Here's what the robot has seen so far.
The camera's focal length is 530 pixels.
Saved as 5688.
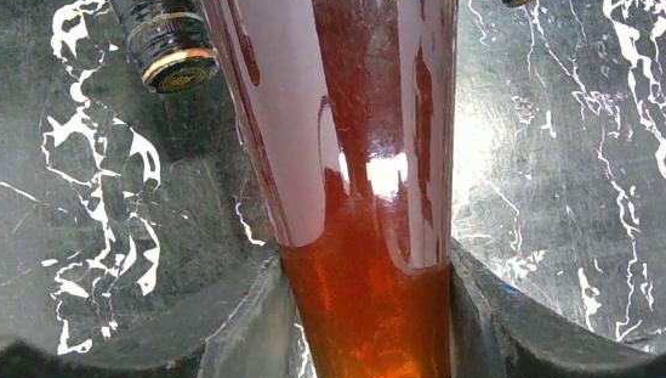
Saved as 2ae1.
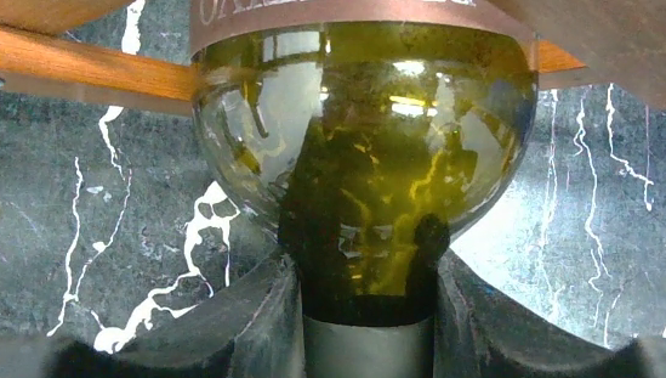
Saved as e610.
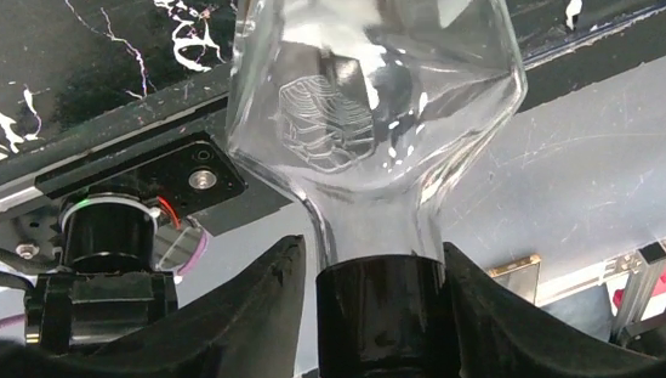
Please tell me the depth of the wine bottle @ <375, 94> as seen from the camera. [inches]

Approximately 4.1 inches.

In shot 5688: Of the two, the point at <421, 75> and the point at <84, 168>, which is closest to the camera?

The point at <421, 75>.

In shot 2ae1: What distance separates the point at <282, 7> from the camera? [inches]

That's 3.7 inches.

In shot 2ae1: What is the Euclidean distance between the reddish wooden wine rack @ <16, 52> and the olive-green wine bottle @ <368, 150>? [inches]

2.7 inches

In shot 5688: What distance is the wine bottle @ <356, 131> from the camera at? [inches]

I'd say 4.1 inches.

